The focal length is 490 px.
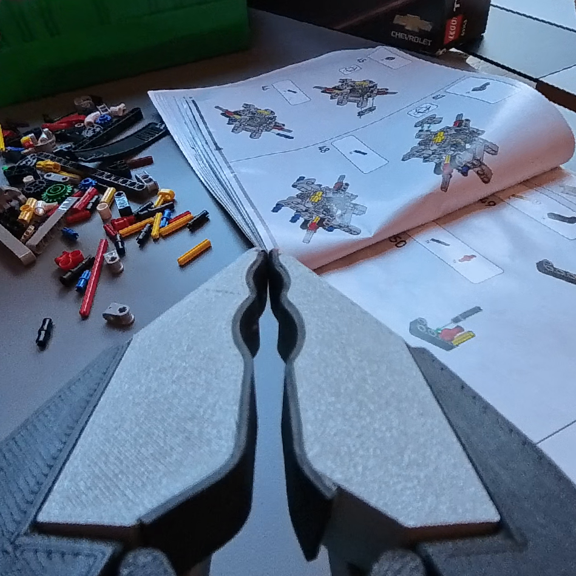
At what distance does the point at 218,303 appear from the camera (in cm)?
10.8

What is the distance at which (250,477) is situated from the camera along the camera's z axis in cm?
7.6

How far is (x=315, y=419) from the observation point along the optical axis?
0.262ft

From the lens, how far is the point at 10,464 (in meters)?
0.07

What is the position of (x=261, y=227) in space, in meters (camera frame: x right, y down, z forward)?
(-0.015, -0.033, 0.270)

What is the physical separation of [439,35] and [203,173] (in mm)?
250

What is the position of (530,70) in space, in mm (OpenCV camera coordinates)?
(195, -176, 411)

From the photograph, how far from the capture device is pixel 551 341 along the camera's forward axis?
214 mm

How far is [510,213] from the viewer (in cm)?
27.6

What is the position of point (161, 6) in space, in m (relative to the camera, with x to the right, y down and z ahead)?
(-0.118, -0.258, 0.453)

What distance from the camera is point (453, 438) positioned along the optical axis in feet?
0.25

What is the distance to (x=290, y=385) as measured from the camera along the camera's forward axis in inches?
3.48

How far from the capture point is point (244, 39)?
50.1 centimetres
